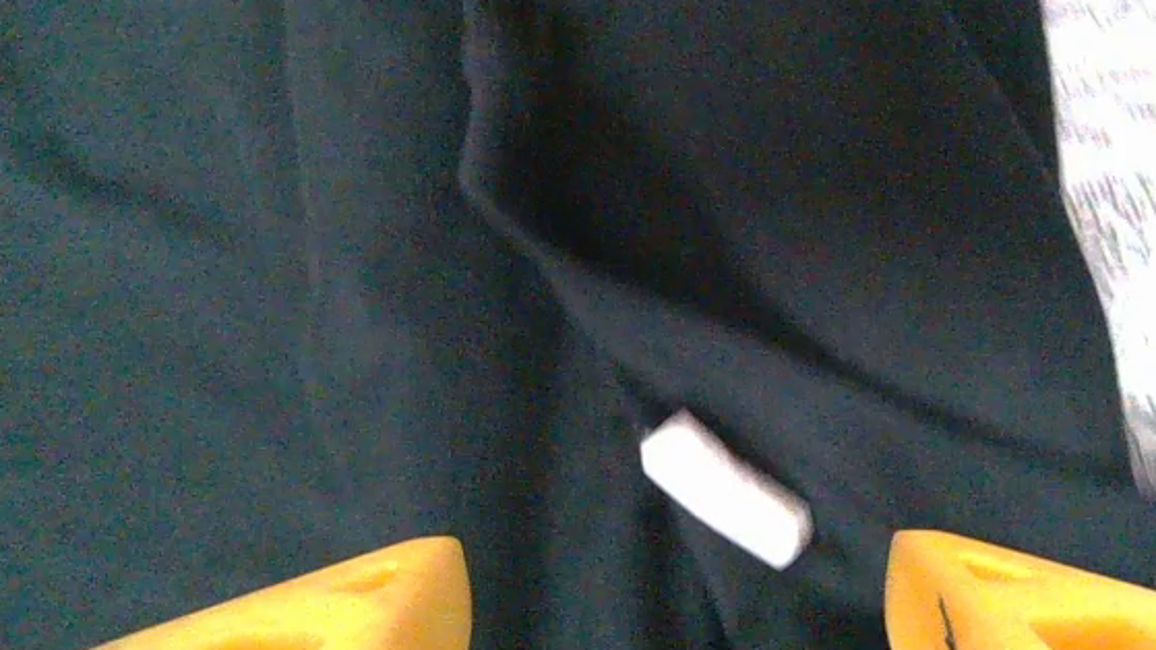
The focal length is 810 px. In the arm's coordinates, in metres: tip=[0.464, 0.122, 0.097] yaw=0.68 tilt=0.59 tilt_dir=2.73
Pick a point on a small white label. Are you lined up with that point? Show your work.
Small white label: pixel (724, 491)
Where the gripper would land: (775, 473)
Offset right in the image: about -0.010 m
Offset up in the image: about -0.004 m
Image right, in the arm's axes = (cos(yaw), sin(yaw)) = (cos(0.68), sin(0.68)) = (0.778, 0.629)
Image up, in the arm's axes = (-sin(yaw), cos(yaw)) = (-0.629, 0.778)
Move = offset right * image right + offset up * image up = -0.010 * (0.778, 0.629) + (-0.004) * (-0.629, 0.778) = (-0.005, -0.009) m
New position = tip + move = (0.464, 0.122) + (-0.005, -0.009) = (0.459, 0.113) m
Distance to move = sqrt((-0.005)^2 + (-0.009)^2) = 0.010 m
Lined up (within 0.02 m)? 0.010 < 0.02, so yes
